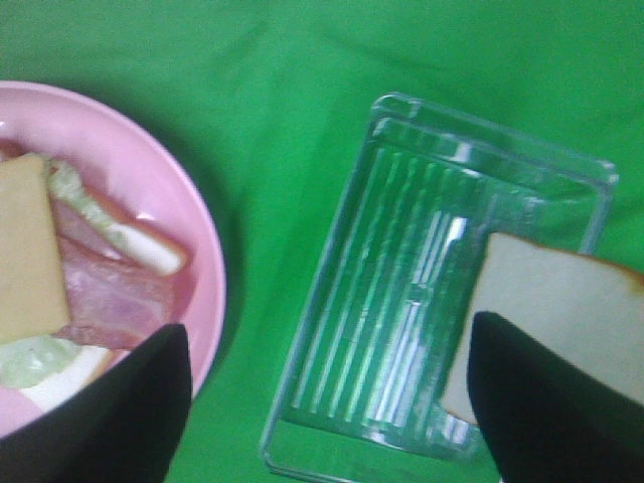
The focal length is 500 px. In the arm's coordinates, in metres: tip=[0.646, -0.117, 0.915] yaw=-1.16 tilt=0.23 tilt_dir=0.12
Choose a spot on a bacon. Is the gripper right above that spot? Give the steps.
Bacon: pixel (119, 301)
Going straight down, the gripper lands at: (295, 231)
Offset right in the picture ~ -0.089 m
Offset up in the picture ~ -0.028 m
Picture right, in the arm's axes = (cos(yaw), sin(yaw)) = (cos(-1.16), sin(-1.16)) = (0.399, -0.917)
Picture up, in the arm's axes = (-sin(yaw), cos(yaw)) = (0.917, 0.399)
Move = offset right * picture right + offset up * picture up = -0.089 * (0.399, -0.917) + (-0.028) * (0.917, 0.399) = (-0.061, 0.070) m
New position = tip + move = (0.646, -0.117) + (-0.061, 0.070) = (0.585, -0.047) m
Length of the move = sqrt((-0.061)**2 + 0.070**2) = 0.093 m
Lined up (within 0.02 m)? 0.093 >= 0.02, so no
